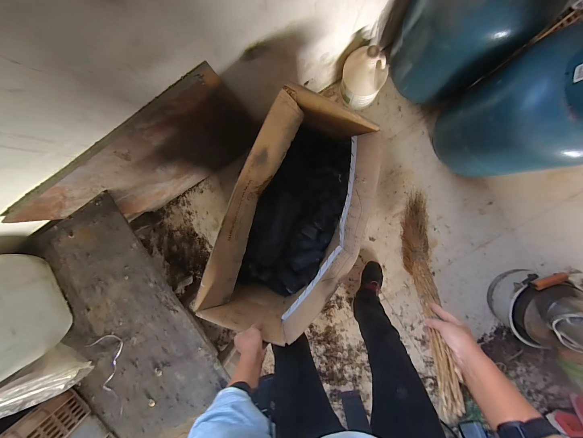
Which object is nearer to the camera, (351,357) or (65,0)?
(65,0)

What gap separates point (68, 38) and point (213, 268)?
44.8 cm

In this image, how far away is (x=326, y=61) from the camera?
2.562ft

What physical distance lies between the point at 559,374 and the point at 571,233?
1.878 ft

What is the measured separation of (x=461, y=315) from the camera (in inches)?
41.45

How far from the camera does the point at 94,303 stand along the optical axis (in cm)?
69.5

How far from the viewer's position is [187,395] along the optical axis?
2.385 ft

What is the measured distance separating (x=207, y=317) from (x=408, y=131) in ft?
3.12

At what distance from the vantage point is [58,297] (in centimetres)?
65.2

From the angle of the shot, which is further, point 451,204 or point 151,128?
point 451,204

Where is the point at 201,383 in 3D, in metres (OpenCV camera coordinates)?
(-0.255, 0.467, 0.722)

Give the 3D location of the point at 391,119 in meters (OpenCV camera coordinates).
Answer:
(0.388, -0.387, 0.985)

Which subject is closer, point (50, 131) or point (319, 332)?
point (50, 131)

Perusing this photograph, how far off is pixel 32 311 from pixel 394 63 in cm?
120.6

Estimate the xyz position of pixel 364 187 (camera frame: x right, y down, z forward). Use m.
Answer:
(0.169, -0.073, 0.590)

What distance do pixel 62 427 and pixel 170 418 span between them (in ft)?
0.85

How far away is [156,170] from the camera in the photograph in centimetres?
73.3

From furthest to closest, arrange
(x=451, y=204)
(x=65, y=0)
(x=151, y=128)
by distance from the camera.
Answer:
(x=451, y=204), (x=151, y=128), (x=65, y=0)

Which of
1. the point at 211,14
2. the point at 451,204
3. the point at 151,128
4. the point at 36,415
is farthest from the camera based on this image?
the point at 451,204

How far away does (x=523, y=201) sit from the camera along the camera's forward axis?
965 mm

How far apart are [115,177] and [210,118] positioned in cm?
30.4

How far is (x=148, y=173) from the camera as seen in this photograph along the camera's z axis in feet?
2.35

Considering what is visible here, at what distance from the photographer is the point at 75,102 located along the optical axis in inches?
15.80
